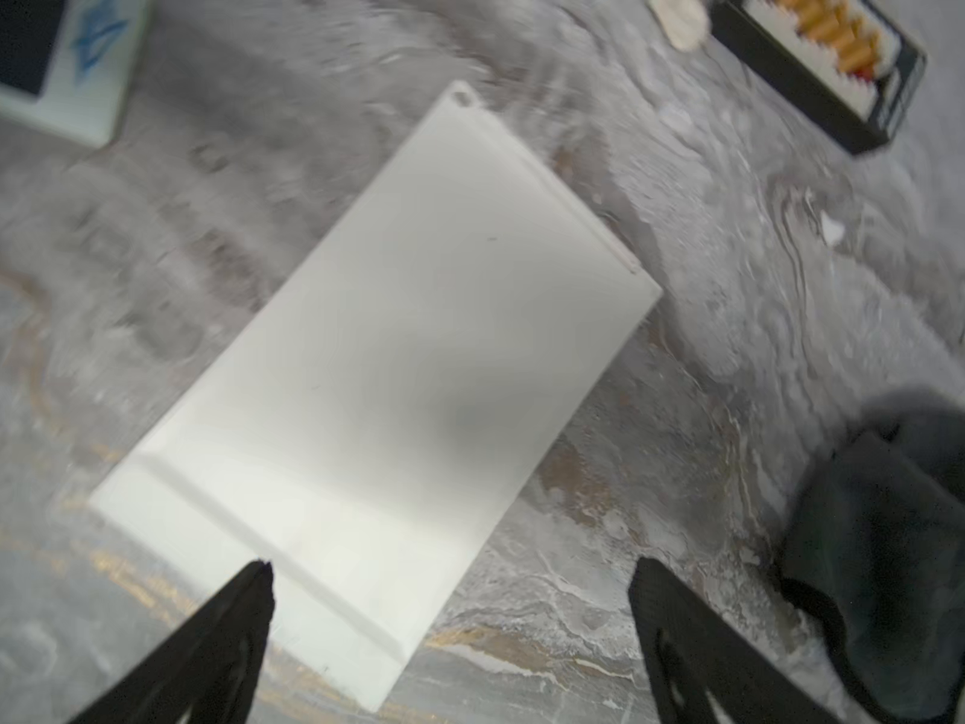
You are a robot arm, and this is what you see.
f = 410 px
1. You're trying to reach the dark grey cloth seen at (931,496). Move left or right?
Right
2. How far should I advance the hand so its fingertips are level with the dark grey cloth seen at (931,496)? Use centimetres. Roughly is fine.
12 centimetres
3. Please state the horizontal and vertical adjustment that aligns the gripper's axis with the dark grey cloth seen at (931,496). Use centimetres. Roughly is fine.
27 centimetres right and 8 centimetres down
